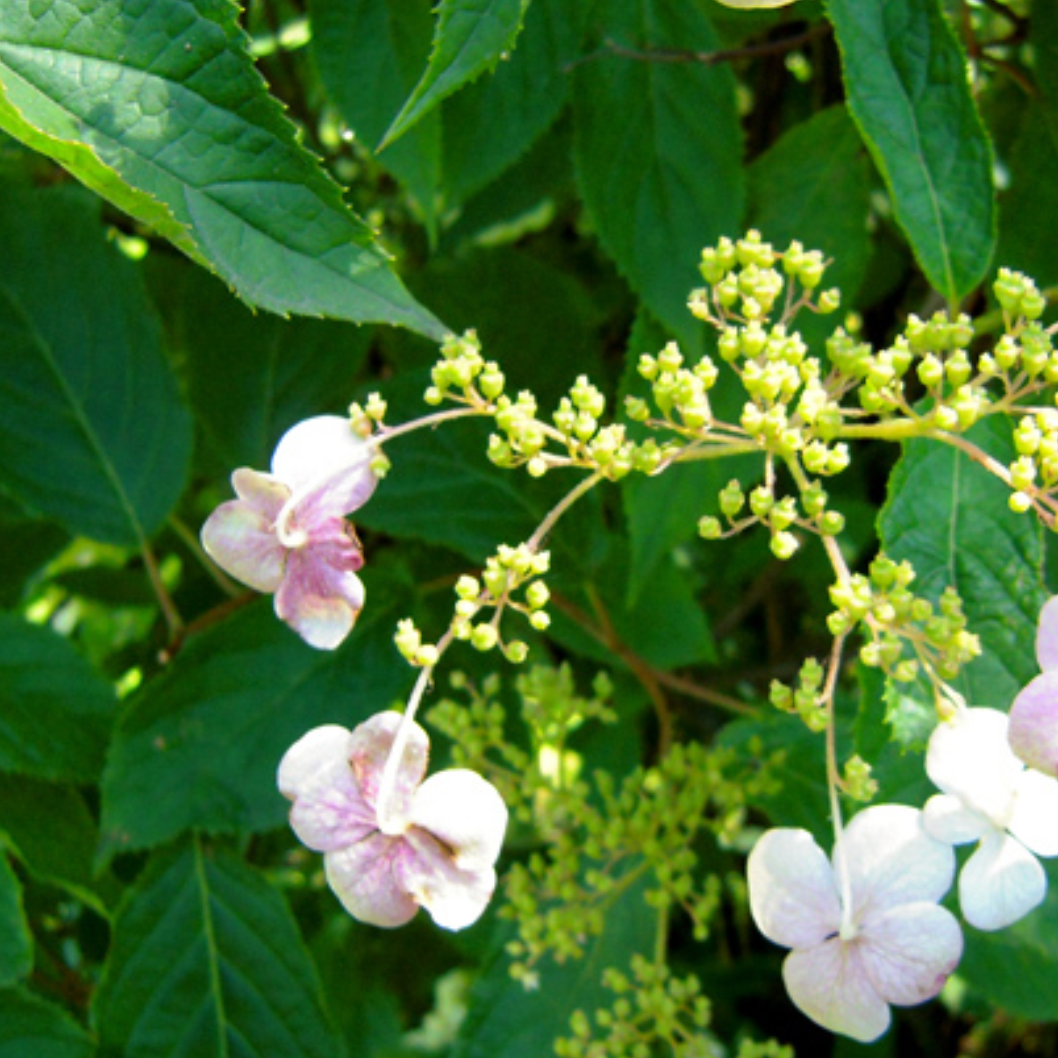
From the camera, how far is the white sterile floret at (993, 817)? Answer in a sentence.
It's roughly 0.189m from the lens.
